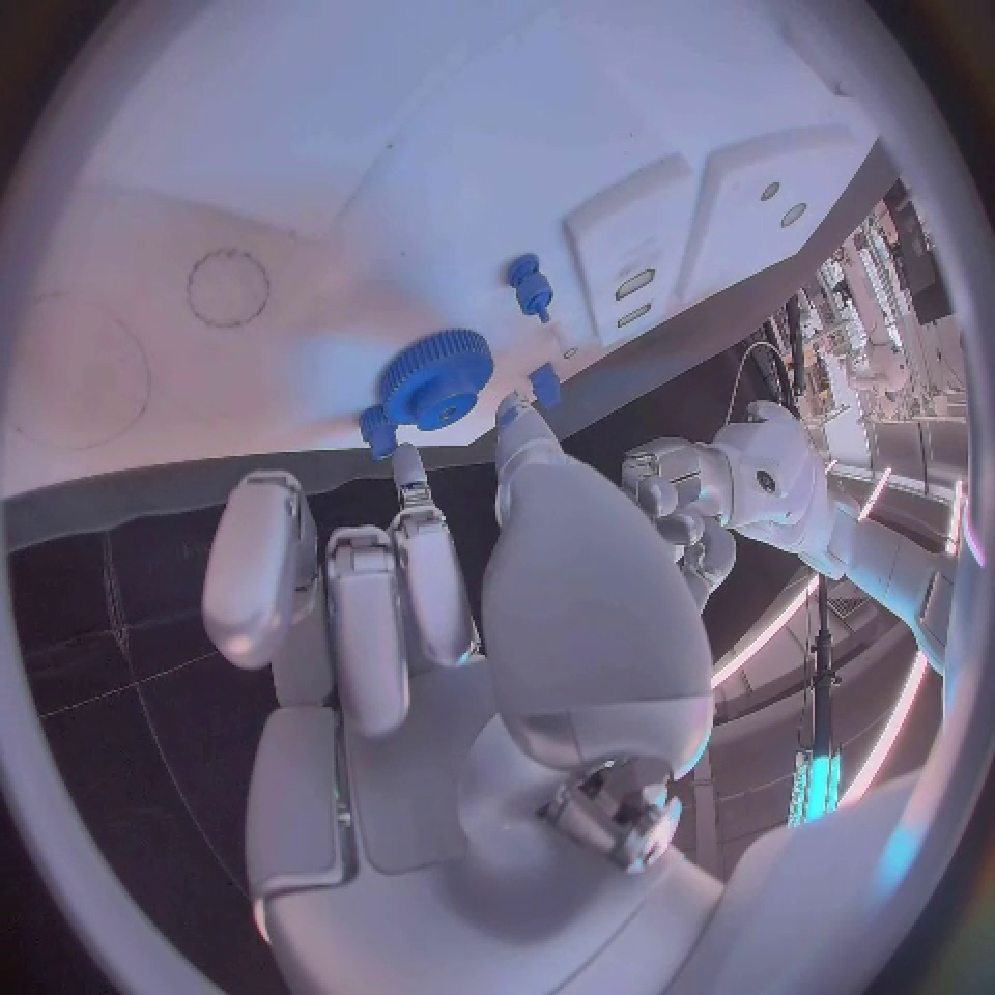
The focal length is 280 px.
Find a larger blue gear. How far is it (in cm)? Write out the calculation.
Pixel: (436, 382)
Endpoints: (384, 405), (492, 357)
Apparent size = sqrt((492 - 384)^2 + (405 - 357)^2) = 118 px
Physical size: about 5.7 cm
Depth = focal length * physical size / apparent size = 280 * 5.7 / 118 = 13.5 cm
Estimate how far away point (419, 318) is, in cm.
10.3
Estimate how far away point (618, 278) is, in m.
0.113
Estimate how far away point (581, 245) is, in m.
0.087
